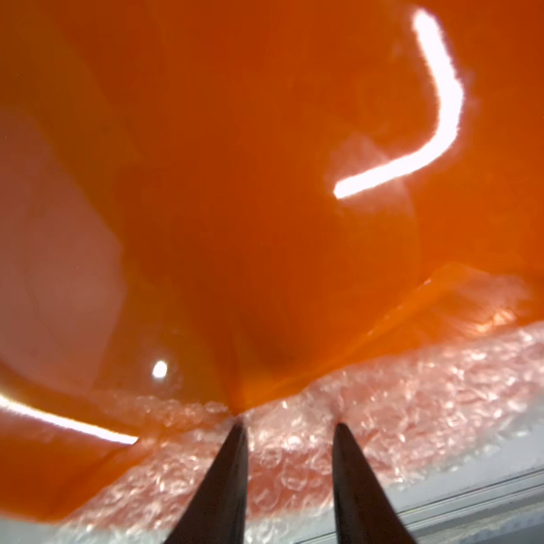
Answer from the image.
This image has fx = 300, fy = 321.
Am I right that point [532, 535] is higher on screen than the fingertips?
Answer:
no
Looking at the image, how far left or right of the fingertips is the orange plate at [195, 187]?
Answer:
20 millimeters left
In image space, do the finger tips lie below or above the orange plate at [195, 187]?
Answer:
below
